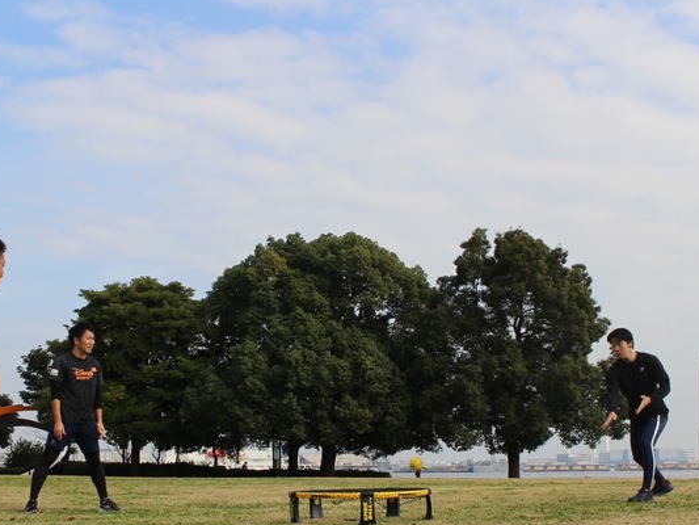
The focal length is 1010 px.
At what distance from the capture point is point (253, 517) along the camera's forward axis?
10.2 m

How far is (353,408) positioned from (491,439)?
6439 mm

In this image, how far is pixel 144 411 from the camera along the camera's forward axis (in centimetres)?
5131

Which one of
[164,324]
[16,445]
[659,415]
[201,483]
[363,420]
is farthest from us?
[16,445]

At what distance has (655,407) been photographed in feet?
39.0

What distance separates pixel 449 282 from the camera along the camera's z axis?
4829 cm

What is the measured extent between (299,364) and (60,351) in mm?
19236

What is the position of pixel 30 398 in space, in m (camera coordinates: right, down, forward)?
(-18.84, 8.03, 58.94)

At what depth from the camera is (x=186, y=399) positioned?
48.5 metres

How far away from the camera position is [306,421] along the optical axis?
4627cm

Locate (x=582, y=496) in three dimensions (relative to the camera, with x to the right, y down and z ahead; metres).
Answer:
(3.03, 3.04, 13.07)

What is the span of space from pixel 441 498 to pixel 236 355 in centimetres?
3466

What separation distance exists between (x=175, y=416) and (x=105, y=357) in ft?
19.5

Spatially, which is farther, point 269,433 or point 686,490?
point 269,433

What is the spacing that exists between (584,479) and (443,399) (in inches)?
836

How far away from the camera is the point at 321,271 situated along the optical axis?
5046 cm

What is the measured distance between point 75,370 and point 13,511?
174 centimetres

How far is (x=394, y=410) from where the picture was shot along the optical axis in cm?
4654

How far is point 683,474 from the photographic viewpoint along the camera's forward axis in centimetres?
4514

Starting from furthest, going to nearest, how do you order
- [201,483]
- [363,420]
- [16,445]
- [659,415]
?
1. [16,445]
2. [363,420]
3. [201,483]
4. [659,415]

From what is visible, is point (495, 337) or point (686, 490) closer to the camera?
point (686, 490)

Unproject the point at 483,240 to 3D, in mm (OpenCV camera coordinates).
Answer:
(6292, -989, 47965)
